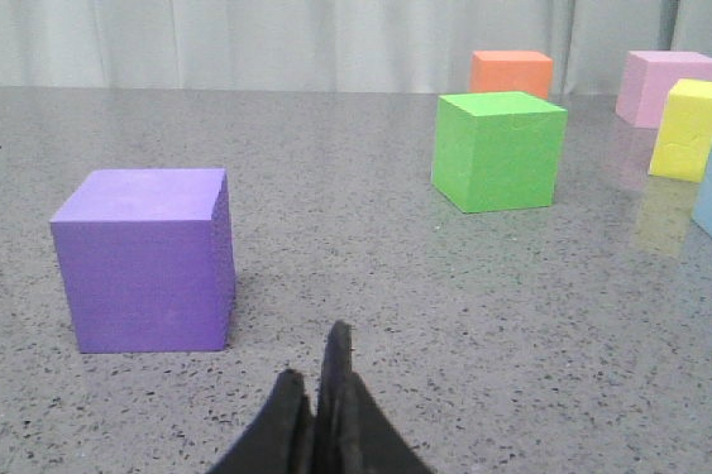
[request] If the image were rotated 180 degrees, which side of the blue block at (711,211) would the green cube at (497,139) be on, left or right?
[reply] right
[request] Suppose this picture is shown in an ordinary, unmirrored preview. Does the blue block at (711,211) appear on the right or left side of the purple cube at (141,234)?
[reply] right
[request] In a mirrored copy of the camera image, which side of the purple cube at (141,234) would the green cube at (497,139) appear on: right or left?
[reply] left
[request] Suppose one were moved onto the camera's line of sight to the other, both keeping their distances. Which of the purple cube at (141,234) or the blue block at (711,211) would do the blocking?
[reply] the purple cube
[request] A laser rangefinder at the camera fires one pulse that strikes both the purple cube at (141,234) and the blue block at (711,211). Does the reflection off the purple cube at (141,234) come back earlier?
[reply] yes
